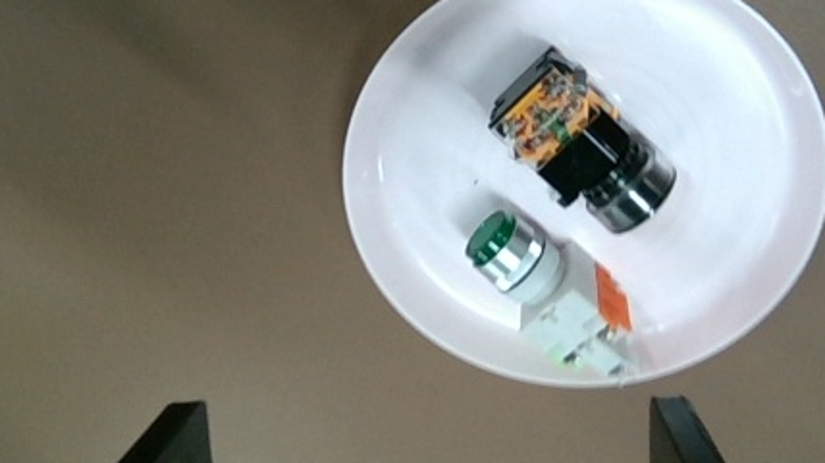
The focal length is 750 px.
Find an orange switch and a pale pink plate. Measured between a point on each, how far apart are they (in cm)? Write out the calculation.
Orange switch: at (575, 143), depth ≈ 25.8 cm
Pale pink plate: at (725, 108), depth ≈ 27.8 cm
Offset in the image plane ≈ 6.0 cm
Depth offset = 27.8 − 25.8 = 2.0 cm
Straight-line distance = √(offset in the image plane² + depth offset²) = √(6.0² + 2.0²) = 6.3 cm
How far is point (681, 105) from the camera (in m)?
0.279
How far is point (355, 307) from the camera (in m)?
0.336
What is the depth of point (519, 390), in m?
0.349
